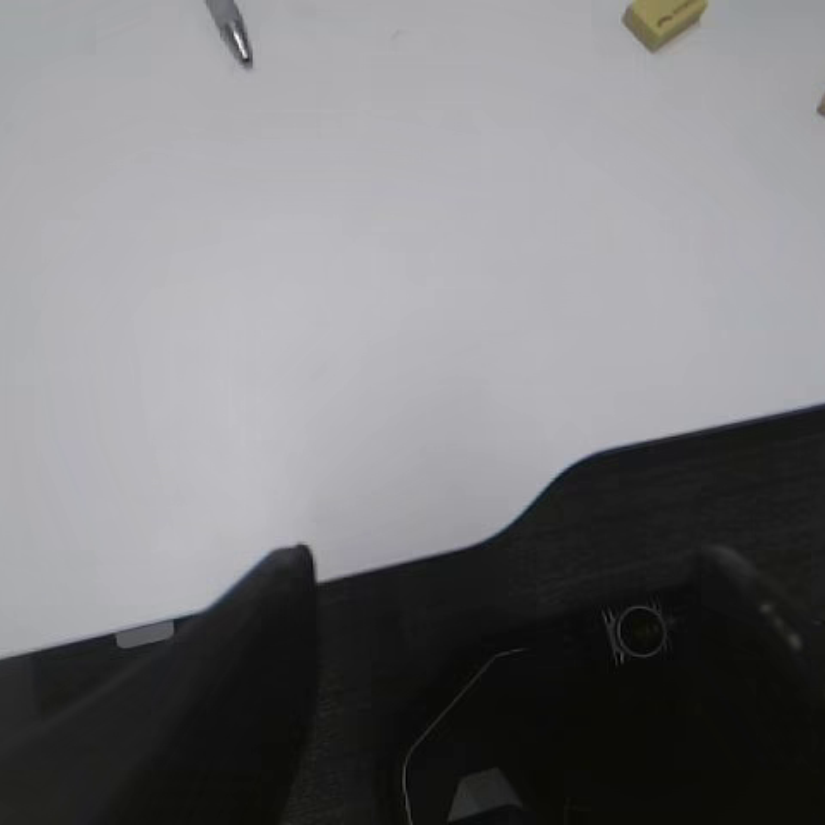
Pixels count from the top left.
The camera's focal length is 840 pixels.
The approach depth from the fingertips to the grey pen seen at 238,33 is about 27.4 cm.
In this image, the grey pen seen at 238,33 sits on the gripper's left.
